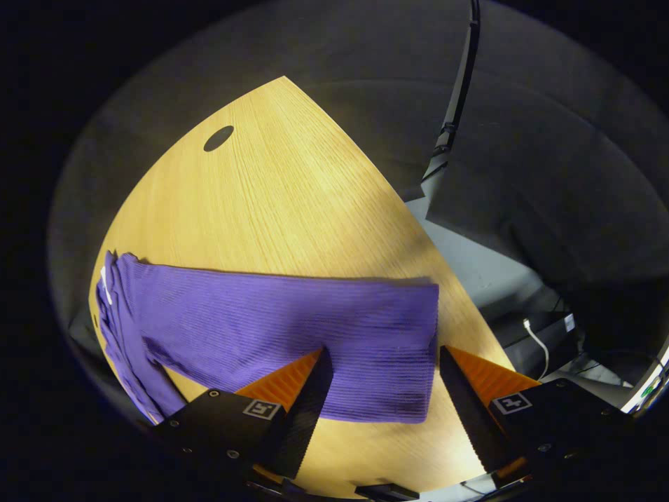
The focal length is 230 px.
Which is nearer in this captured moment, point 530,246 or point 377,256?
point 377,256

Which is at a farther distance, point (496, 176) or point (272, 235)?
point (496, 176)

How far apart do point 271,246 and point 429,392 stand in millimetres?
173

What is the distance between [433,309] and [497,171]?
0.65 meters

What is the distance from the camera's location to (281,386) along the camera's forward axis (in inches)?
3.74

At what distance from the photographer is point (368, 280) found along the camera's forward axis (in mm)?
150

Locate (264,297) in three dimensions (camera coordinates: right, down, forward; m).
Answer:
(-0.055, 0.040, 0.165)

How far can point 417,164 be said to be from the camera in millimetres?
698

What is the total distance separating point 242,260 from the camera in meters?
0.19

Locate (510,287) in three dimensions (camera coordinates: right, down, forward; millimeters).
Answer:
(797, 188, 791)

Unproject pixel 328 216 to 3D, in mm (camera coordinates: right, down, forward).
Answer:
(-5, -30, 173)

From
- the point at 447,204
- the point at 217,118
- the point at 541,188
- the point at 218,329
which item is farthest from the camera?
the point at 447,204

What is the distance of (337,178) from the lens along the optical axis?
0.18 m

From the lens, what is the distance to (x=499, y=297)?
796 millimetres

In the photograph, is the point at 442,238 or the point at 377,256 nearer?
the point at 377,256

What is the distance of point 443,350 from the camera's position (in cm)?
12.1

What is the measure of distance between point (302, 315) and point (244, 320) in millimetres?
54

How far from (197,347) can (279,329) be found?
107mm

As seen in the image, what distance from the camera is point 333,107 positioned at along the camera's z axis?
418 mm

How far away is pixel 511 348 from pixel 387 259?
1.635ft

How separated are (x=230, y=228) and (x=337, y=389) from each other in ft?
0.59

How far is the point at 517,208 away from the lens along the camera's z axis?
54.8cm

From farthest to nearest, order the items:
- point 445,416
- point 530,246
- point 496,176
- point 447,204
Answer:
1. point 447,204
2. point 530,246
3. point 496,176
4. point 445,416
